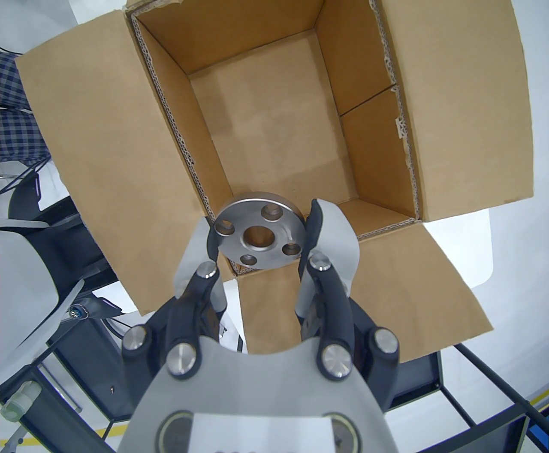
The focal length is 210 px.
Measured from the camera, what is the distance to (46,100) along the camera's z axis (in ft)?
0.594

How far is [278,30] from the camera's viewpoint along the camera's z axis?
285 mm

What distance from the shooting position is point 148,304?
23.8 centimetres

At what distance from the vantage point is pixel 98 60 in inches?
7.12

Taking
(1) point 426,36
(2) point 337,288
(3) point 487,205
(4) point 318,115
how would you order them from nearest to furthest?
(2) point 337,288
(1) point 426,36
(3) point 487,205
(4) point 318,115

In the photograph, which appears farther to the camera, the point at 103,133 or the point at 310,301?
the point at 103,133

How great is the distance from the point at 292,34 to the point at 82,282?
827 millimetres

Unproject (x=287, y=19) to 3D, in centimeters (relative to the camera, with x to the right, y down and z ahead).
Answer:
(2.9, -27.7, 26.8)

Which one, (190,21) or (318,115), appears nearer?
(190,21)

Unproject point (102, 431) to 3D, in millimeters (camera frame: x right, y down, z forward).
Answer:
(-1133, 1476, 1252)

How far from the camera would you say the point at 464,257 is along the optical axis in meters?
0.420

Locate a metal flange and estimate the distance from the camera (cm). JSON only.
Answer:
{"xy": [251, 217], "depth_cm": 11.2}

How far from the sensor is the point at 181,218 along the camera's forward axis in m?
0.225

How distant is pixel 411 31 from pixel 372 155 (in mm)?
143

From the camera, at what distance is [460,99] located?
0.603 ft

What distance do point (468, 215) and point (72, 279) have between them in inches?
39.88

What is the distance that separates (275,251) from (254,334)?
0.137 m

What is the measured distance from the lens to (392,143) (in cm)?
23.3
